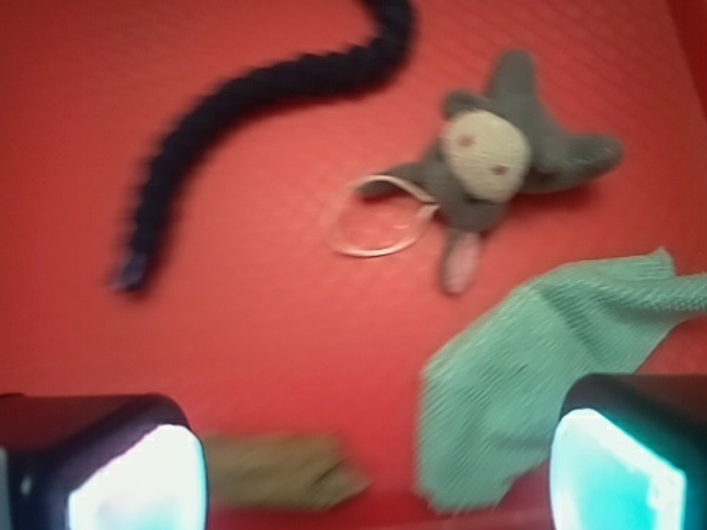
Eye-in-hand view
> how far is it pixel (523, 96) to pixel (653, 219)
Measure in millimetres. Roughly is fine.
approximately 74 mm
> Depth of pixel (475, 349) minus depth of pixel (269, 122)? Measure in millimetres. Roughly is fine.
approximately -37 mm
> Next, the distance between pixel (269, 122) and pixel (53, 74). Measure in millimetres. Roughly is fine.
approximately 111 mm
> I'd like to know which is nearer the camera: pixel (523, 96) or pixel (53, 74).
pixel (523, 96)
